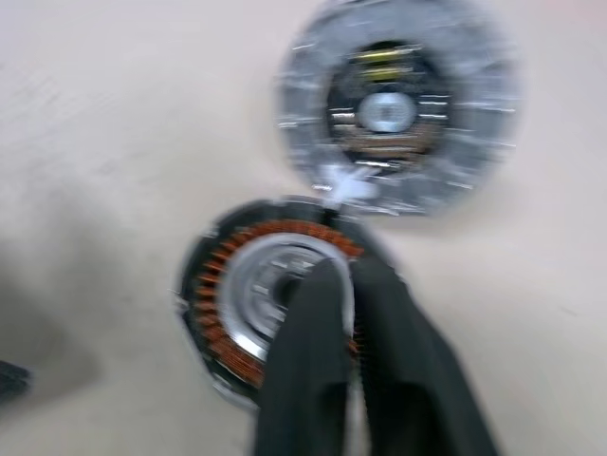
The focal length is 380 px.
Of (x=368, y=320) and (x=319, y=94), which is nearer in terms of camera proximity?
(x=368, y=320)

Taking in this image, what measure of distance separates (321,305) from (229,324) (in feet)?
0.275

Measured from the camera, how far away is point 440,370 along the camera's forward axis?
0.063 m

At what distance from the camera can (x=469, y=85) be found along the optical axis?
14.7 cm

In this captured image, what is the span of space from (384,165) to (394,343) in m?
0.116

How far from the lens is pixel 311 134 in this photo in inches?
6.84

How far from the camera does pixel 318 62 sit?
6.38 inches

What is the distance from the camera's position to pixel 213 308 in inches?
5.93

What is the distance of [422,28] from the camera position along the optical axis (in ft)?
0.468

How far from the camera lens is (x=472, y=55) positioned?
0.142 metres

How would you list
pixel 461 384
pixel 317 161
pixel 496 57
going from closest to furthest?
1. pixel 461 384
2. pixel 496 57
3. pixel 317 161

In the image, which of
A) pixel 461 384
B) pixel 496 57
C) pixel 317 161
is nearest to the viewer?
pixel 461 384

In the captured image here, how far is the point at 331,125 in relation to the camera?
0.562 feet

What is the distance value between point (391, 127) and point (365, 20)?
44 millimetres

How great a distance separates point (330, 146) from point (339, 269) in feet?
0.326

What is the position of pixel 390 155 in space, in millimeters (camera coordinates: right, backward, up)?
(41, -167, 32)

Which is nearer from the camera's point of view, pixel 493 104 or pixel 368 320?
pixel 368 320

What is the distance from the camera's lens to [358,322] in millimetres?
78

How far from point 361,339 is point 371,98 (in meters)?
0.119

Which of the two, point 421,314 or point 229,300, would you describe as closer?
point 421,314

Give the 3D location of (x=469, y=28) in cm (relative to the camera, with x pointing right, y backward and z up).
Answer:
(6.4, -13.9, 7.5)

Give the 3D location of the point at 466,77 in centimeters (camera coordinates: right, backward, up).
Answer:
(6.6, -14.6, 5.9)
